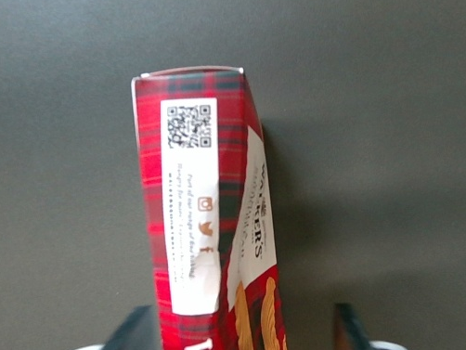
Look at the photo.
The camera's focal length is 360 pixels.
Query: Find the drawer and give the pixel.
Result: I can't see the drawer here.
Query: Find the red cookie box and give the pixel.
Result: (211, 247)
